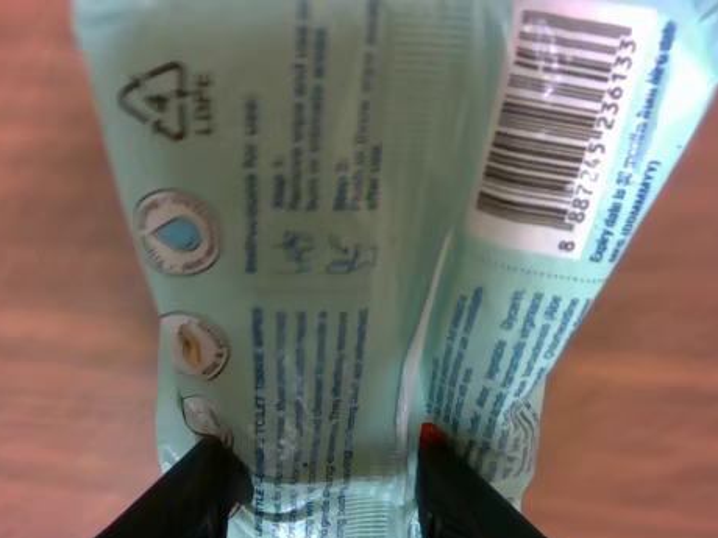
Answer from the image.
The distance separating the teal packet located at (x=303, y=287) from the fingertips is 3.6 cm.
